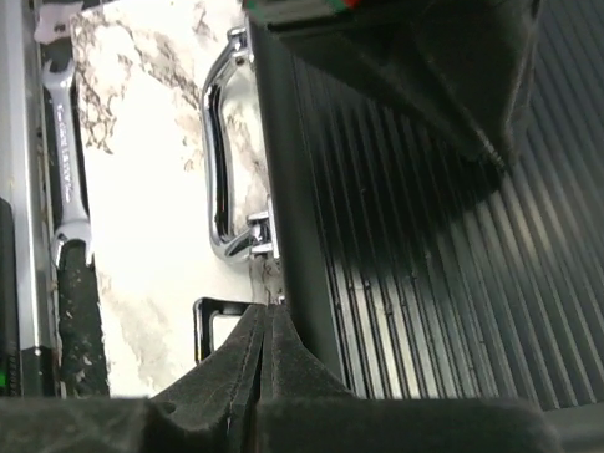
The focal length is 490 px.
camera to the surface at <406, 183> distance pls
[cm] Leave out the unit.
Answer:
16.5
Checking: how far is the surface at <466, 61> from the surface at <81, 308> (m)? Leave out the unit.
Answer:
0.217
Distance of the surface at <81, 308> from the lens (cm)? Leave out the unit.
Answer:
24.5
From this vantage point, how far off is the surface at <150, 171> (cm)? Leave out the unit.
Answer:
25.5
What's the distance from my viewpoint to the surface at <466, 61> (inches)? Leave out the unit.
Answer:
4.2
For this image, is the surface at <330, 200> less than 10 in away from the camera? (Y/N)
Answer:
Y
